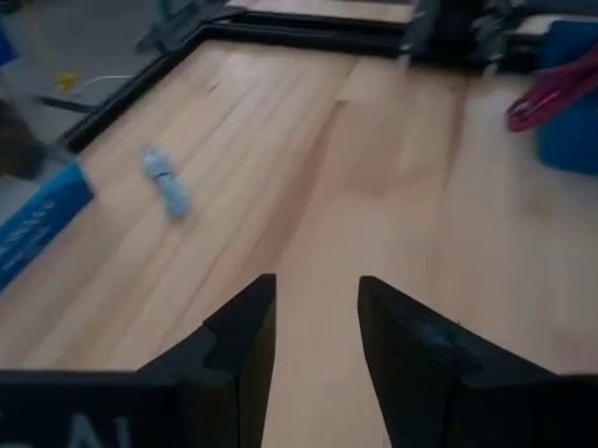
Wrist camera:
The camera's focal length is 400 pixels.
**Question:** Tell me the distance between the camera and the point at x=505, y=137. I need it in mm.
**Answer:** roughly 427 millimetres

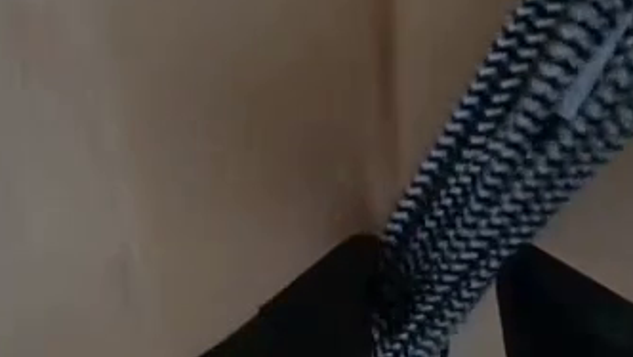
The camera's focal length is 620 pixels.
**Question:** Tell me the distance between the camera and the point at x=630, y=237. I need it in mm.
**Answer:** roughly 113 millimetres

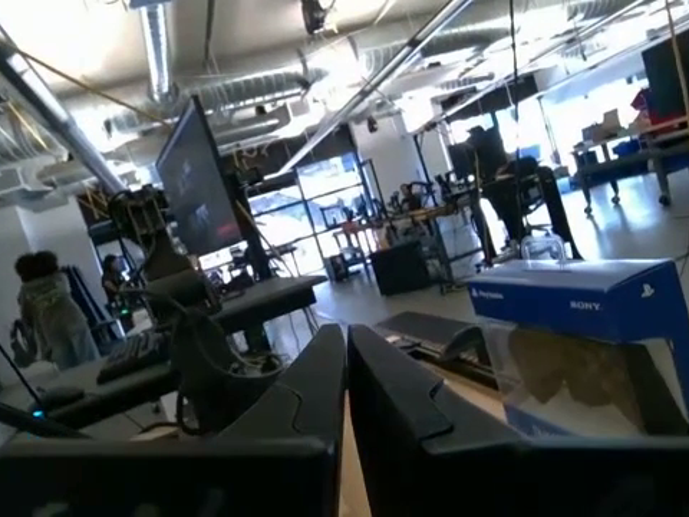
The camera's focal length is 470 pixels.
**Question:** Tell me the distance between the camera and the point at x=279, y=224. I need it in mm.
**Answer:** roughly 5493 millimetres

